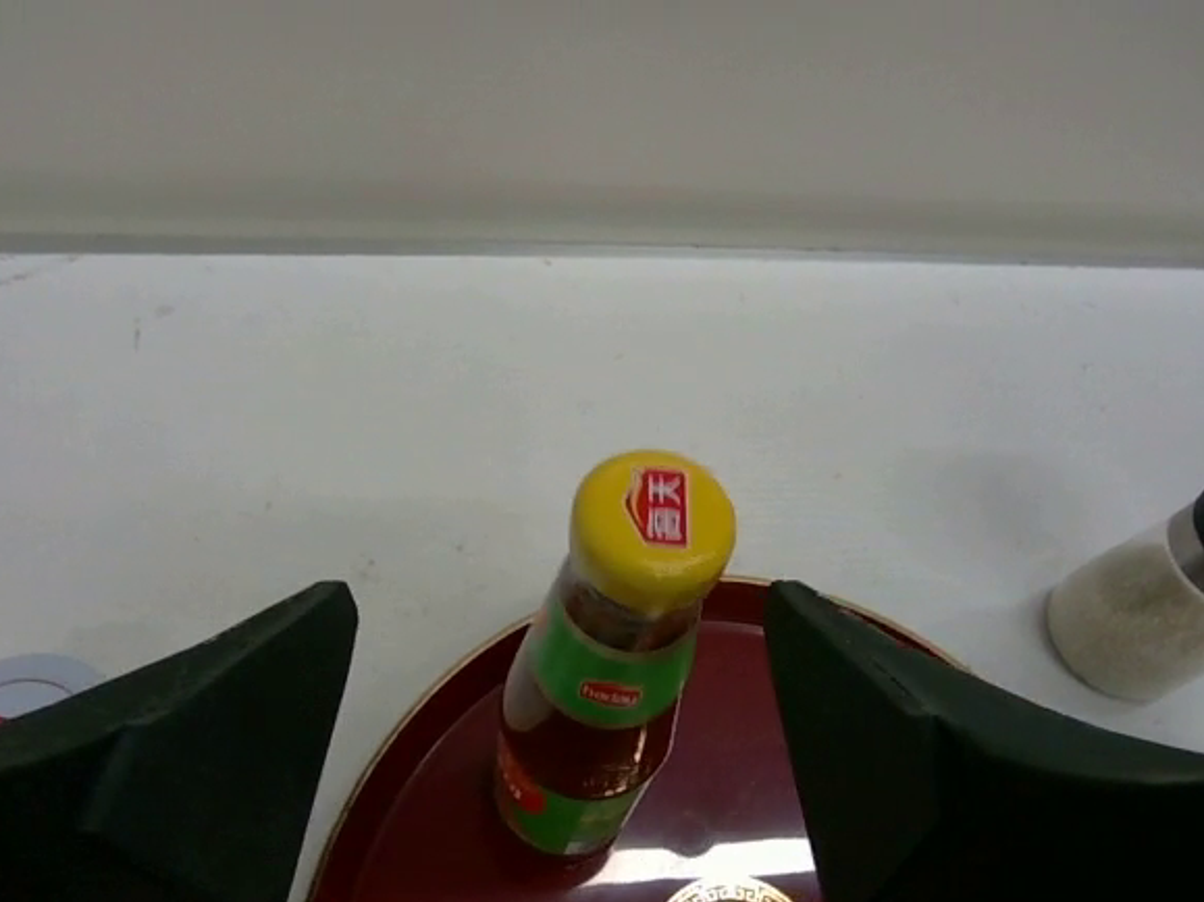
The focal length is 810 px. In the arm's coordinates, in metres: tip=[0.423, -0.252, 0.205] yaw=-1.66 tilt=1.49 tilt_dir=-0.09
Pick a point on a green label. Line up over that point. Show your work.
Green label: at (604, 686)
Spot straight below the gripper: (530, 751)
Error right in the image ~ 0.014 m
Error up in the image ~ 0.001 m
Image right, in the arm's axes = (cos(yaw), sin(yaw)) = (cos(-1.66), sin(-1.66)) = (-0.089, -0.996)
Image up, in the arm's axes = (-sin(yaw), cos(yaw)) = (0.996, -0.089)
Move = error right * image right + error up * image up = 0.014 * (-0.089, -0.996) + 0.001 * (0.996, -0.089) = (0.000, -0.014) m
Goal = tip + move = (0.423, -0.252) + (0.000, -0.014) = (0.423, -0.266) m
Distance to move = sqrt(0.000**2 + (-0.014)**2) = 0.014 m
Lined up to begin with (within 0.02 m)? 0.014 < 0.02, so yes
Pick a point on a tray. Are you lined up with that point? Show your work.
Tray: at (427, 898)
Spot straight below the gripper: (530, 751)
Error right in the image ~ -0.031 m
Error up in the image ~ -0.022 m
Image right, in the arm's axes = (cos(yaw), sin(yaw)) = (cos(-1.66), sin(-1.66)) = (-0.089, -0.996)
Image up, in the arm's axes = (-sin(yaw), cos(yaw)) = (0.996, -0.089)
Move = error right * image right + error up * image up = -0.031 * (-0.089, -0.996) + (-0.022) * (0.996, -0.089) = (-0.019, 0.033) m
Goal = tip + move = (0.423, -0.252) + (-0.019, 0.033) = (0.404, -0.219) m
Distance to move = sqrt((-0.019)**2 + 0.033**2) = 0.038 m
Lined up (within 0.02 m)? 0.038 >= 0.02, so no
